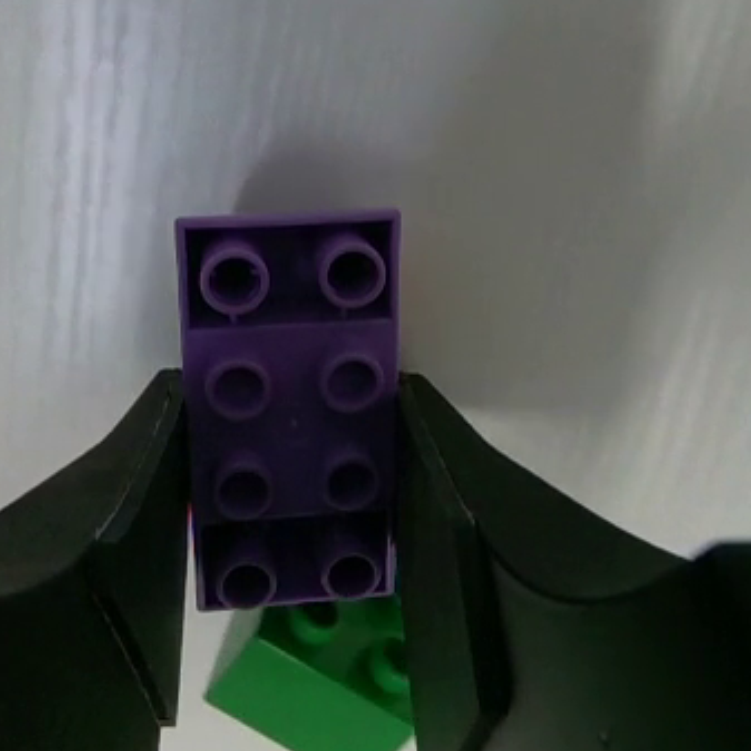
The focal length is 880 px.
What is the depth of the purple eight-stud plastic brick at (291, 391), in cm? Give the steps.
Real span ≈ 5.7 cm
Edges: (287, 217), (298, 602)
Span in pixels = √((298 − 287)² + (602 − 217)²) = 385 px
Depth = focal length × real span ÷ span in pixels = 880 × 5.7 ÷ 385 = 13.0 cm
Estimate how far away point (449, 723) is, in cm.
7.7
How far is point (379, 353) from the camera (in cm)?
12.5
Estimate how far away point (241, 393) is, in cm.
12.4
